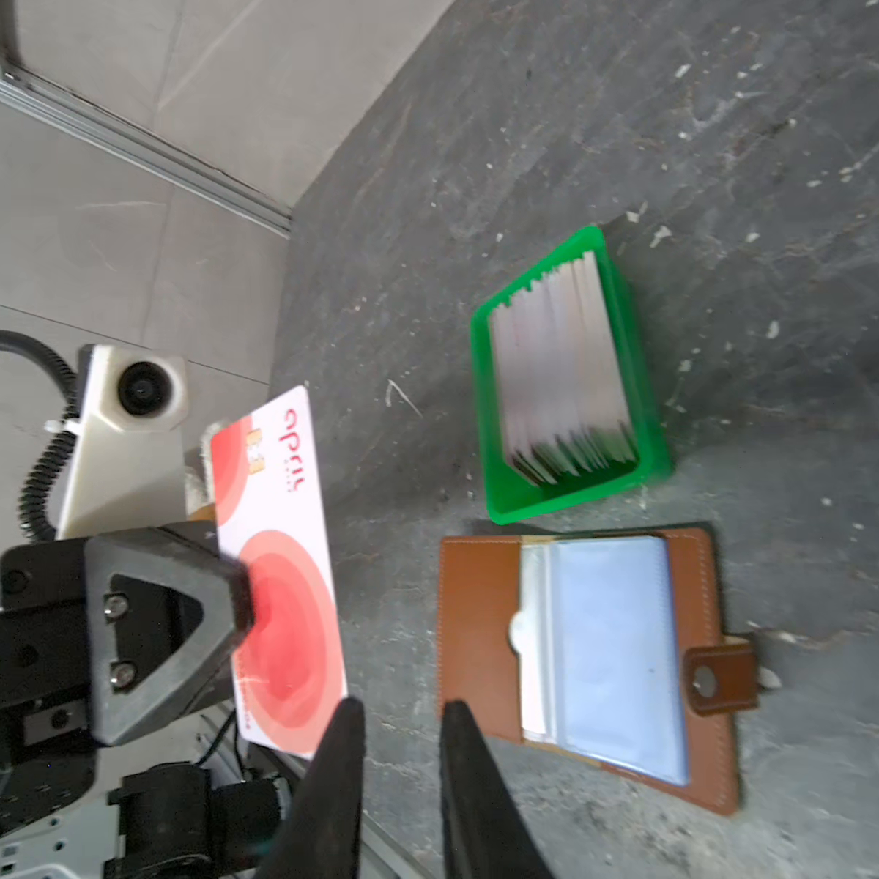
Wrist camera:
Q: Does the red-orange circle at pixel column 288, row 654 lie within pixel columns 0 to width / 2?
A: Yes
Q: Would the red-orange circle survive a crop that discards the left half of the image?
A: No
